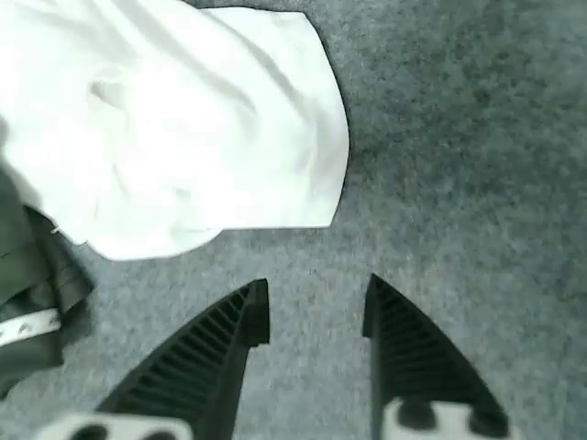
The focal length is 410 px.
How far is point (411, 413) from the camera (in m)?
0.07
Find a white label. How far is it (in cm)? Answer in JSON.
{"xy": [46, 321], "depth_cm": 19.8}
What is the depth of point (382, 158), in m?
0.18
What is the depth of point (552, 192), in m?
0.18
